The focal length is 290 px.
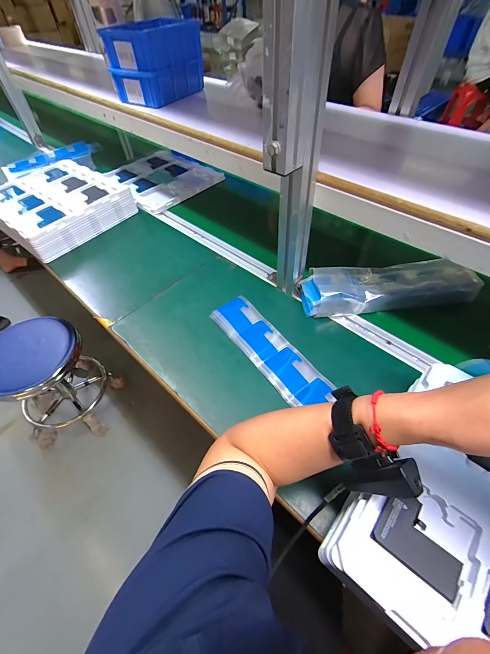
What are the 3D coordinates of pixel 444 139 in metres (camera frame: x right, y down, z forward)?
(0.344, -0.322, 0.507)

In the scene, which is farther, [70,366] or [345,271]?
[70,366]

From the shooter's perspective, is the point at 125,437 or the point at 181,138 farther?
the point at 125,437

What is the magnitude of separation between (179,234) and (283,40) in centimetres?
50.3

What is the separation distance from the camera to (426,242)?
1.293 ft

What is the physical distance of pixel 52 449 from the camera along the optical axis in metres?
1.113

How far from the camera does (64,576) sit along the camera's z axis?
905 mm

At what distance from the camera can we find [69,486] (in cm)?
104.1

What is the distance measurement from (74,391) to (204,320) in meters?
0.875

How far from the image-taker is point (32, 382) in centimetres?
94.1

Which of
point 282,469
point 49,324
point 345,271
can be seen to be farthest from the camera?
point 49,324

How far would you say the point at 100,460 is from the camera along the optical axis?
3.561ft

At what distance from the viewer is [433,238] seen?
385 millimetres

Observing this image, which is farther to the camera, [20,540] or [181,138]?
[20,540]

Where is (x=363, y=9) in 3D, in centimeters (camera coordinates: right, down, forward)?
(33.3, -89.2, 82.9)

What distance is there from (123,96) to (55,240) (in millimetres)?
361

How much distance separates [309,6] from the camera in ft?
0.942

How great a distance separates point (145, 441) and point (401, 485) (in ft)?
3.517

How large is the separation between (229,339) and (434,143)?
0.491 m

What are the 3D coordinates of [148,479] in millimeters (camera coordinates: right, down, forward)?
(-356, 559, 1084)

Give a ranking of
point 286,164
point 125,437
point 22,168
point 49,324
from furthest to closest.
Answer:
1. point 125,437
2. point 49,324
3. point 22,168
4. point 286,164

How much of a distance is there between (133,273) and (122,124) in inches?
14.85

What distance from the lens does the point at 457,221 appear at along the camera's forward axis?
355 millimetres
